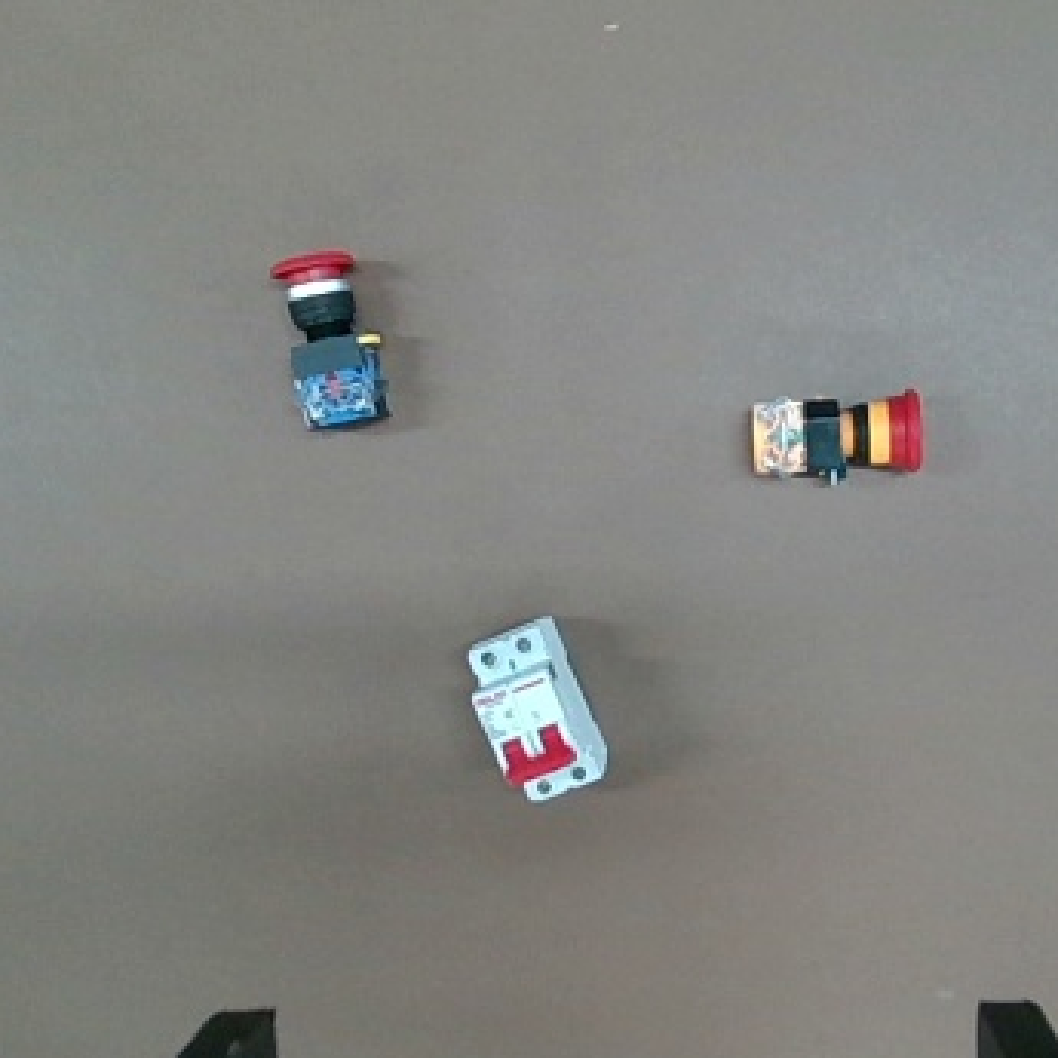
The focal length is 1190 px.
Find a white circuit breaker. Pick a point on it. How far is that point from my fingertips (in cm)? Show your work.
Where the fingertips would meet: at (627, 1025), depth: about 16.4 cm
White circuit breaker: at (532, 709), depth: about 51.8 cm
Ahead = object depth - fingertip depth = 51.8 - 16.4 = 35.4 cm
Right of the fingertips: about -6.5 cm
Down from the fingertips: about -0.9 cm
Straight-line distance = sqrt(ahead^2 + right^2 + down^2) = sqrt(35.4^2 + (-6.5)^2 + (-0.9)^2) = 36.0 cm
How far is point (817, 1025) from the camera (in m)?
0.599
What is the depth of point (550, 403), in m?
0.566
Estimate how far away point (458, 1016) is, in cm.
60.4
